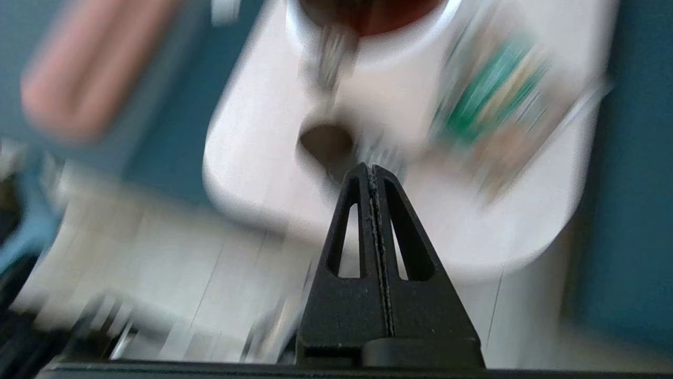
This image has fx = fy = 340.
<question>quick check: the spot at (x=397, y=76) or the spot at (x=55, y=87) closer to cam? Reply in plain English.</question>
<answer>Of the spot at (x=55, y=87) and the spot at (x=397, y=76), the one nearer the lens is the spot at (x=397, y=76).</answer>
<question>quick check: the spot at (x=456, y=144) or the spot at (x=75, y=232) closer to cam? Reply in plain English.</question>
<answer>Of the spot at (x=75, y=232) and the spot at (x=456, y=144), the one nearer the lens is the spot at (x=456, y=144).</answer>
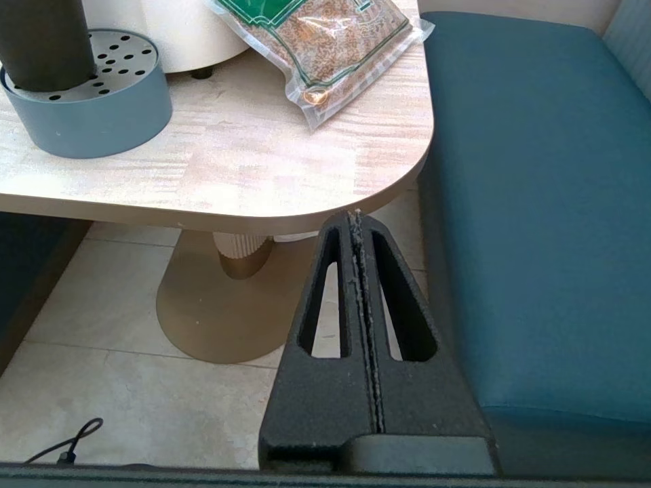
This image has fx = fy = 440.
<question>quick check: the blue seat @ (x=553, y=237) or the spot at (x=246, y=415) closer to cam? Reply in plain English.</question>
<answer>Of the spot at (x=246, y=415) and the blue seat @ (x=553, y=237), the one nearer the lens is the blue seat @ (x=553, y=237).</answer>
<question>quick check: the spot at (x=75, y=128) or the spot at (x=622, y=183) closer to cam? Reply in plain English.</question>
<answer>Of the spot at (x=622, y=183) and the spot at (x=75, y=128), the one nearer the lens is the spot at (x=75, y=128).</answer>
